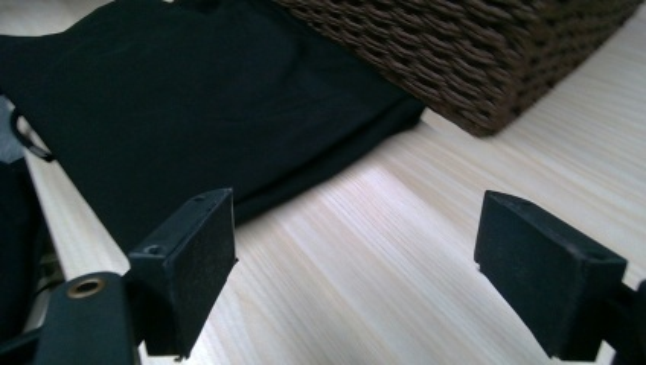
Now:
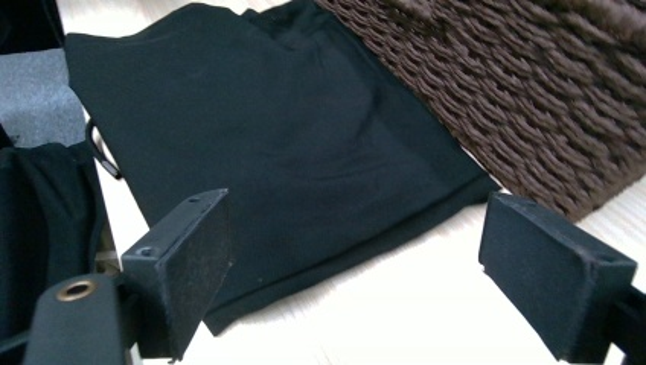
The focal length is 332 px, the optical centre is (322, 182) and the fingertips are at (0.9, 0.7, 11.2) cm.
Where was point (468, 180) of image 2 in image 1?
[393, 101]
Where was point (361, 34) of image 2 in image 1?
[285, 4]
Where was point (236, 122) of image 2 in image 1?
[162, 82]
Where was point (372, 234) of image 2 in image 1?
[305, 160]
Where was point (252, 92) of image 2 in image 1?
[176, 56]
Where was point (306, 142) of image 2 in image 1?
[232, 90]
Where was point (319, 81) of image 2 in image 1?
[242, 39]
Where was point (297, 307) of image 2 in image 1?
[241, 245]
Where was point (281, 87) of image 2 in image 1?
[204, 48]
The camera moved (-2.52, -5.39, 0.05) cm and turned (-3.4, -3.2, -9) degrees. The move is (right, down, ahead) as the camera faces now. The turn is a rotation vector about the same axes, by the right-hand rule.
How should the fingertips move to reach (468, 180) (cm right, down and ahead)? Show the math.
In image 1: (393, 101)
Lens distortion: small
With the camera's turn undone = (393, 101) rotated by (3.4, 3.2, 9) degrees = (428, 93)
Disparity in y = 93 − 180 = -87 px
Pixels from centre = 93 − 182 = -89 px
Depth = (focal length × move down − pixels from centre × move ahead) ÷ disparity = (332 × (-5.39) − (-89) × 0.05) ÷ (-87) = (-1789.48 − (-4.45)) ÷ (-87) = -1785.03 ÷ (-87) = 20.5 cm
Right of the camera = (x − centre x) × depth ÷ focal length = (468 − 322) × 20.5 ÷ 332 = 9.0 cm
Down from the camera = (y − centre y) × depth ÷ focal length = (180 − 182) × 20.5 ÷ 332 = -0.1 cm
Offset = (right, down, depth) − fingertips = (9.0, -0.1, 20.5) − (0.9, 0.7, 11.2) = (8.1, -0.8, 9.3) cm
If I closed now, would that point be between the fingertips? no
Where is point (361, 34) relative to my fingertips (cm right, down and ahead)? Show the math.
In image 1: (285, 4)
Lens distortion: small
With the camera's turn undone = (285, 4) rotated by (3.4, 3.2, 9) degrees = (333, -24)
Disparity in y = -24 − 34 = -58 px
Pixels from centre = -24 − 182 = -206 px
Depth = (focal length × move down − pixels from centre × move ahead) ÷ disparity = (332 × (-5.39) − (-206) × 0.05) ÷ (-58) = (-1789.48 − (-10.3)) ÷ (-58) = -1779.18 ÷ (-58) = 30.7 cm
Right of the camera = (x − centre x) × depth ÷ focal length = (361 − 322) × 30.7 ÷ 332 = 3.6 cm
Down from the camera = (y − centre y) × depth ÷ focal length = (34 − 182) × 30.7 ÷ 332 = -13.7 cm
Offset = (right, down, depth) − fingertips = (3.6, -13.7, 30.7) − (0.9, 0.7, 11.2) = (2.7, -14.4, 19.5) cm
If I closed now, would that point be between the fingertips? no
